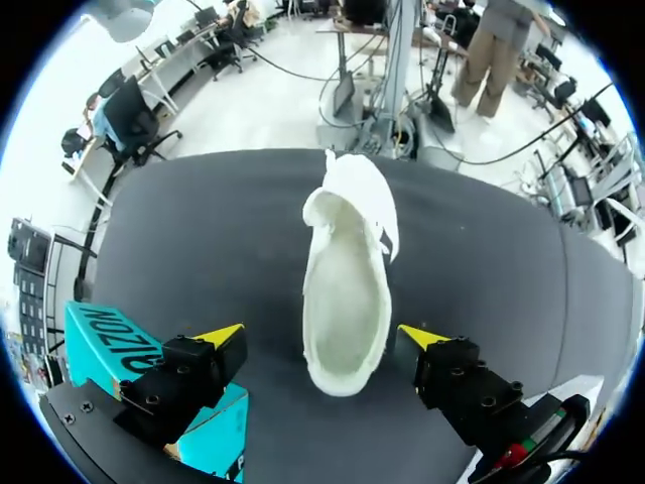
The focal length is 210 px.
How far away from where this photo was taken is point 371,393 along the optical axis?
0.23 metres

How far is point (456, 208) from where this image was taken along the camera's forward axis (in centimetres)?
28.9

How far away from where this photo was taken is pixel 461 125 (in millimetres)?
1283

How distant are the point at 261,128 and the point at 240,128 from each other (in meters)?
0.22

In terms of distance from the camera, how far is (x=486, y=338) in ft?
0.74

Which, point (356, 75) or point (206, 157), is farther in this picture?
point (356, 75)

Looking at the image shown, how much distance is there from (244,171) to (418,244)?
0.32 meters

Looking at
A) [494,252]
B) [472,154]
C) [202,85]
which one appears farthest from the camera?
[202,85]

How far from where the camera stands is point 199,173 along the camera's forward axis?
1.216 feet

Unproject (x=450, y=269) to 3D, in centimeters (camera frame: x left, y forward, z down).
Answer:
(-18.3, 26.3, 3.2)

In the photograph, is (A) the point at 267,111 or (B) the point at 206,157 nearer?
(B) the point at 206,157

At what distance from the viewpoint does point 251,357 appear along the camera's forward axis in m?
0.26

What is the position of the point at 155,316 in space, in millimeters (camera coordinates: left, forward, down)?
(310, 290, 127)

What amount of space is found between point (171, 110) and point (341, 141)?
2489mm

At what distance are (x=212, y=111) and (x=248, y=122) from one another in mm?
652

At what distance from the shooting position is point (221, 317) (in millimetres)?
279

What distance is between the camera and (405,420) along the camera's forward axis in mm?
207

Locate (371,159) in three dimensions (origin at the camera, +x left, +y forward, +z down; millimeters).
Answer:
(-81, 330, -147)

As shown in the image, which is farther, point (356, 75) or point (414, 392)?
point (356, 75)

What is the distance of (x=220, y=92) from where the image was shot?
1.79 meters

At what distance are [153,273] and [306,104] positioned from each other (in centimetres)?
173.3

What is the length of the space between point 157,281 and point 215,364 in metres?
0.36

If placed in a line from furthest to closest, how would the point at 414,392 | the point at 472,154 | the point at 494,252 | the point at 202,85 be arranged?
the point at 202,85 → the point at 472,154 → the point at 494,252 → the point at 414,392
